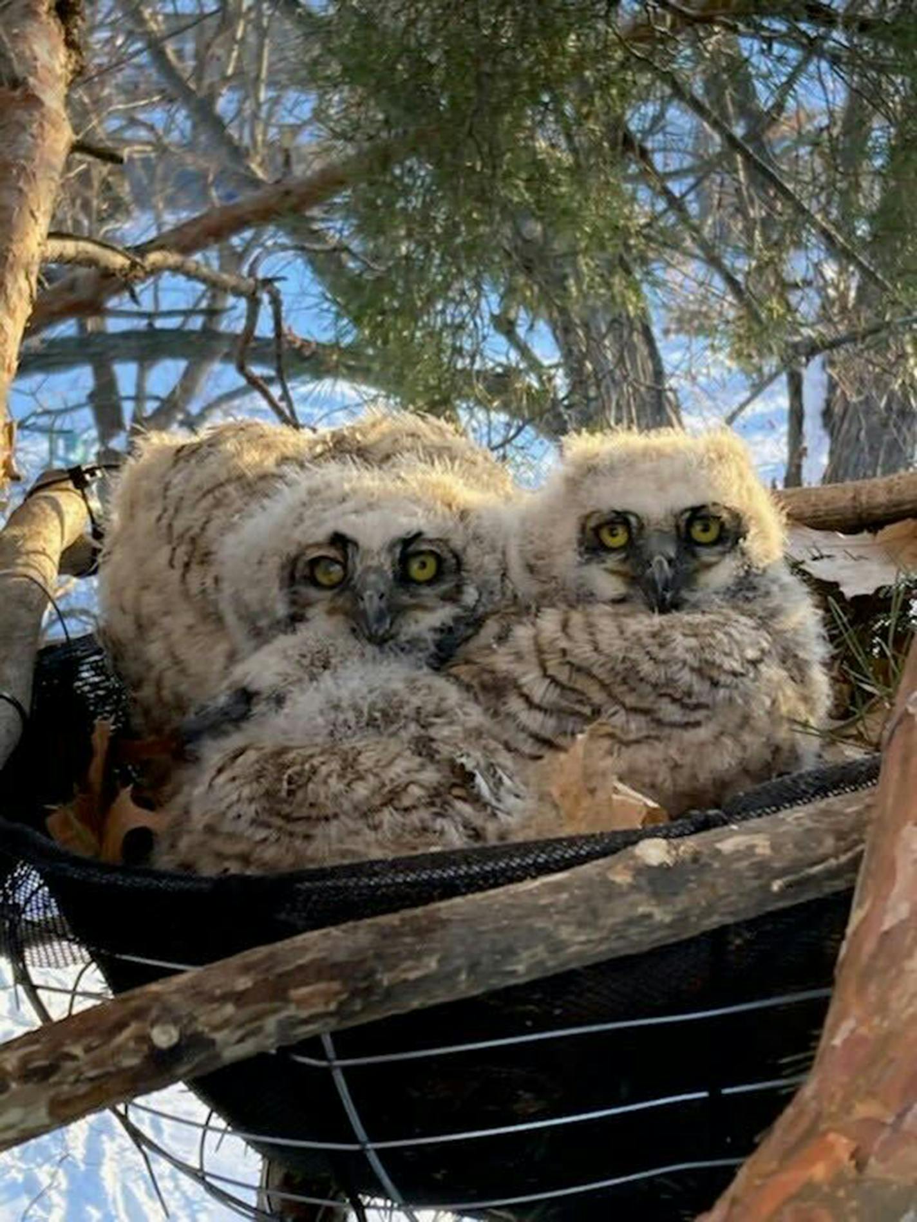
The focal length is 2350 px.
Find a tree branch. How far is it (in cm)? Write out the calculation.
Location: (214, 228)
Edges: (31, 320), (409, 141)
Apparent span = √((409 − 31)² + (320 − 141)²) = 418 px
Real span ≈ 42.9 cm
Depth = focal length × real span / apparent span = 2350 × 42.9 / 418 = 241.2 cm
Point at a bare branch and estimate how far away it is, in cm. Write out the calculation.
Location: (193, 349)
Edges: (24, 347), (367, 362)
Apparent span = √((367 − 24)² + (362 − 347)²) = 343 px
Real span ≈ 51.2 cm
Depth = focal length × real span / apparent span = 2350 × 51.2 / 343 = 350.8 cm
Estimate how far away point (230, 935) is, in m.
1.170
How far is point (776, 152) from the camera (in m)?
2.171
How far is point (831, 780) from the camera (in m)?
1.170
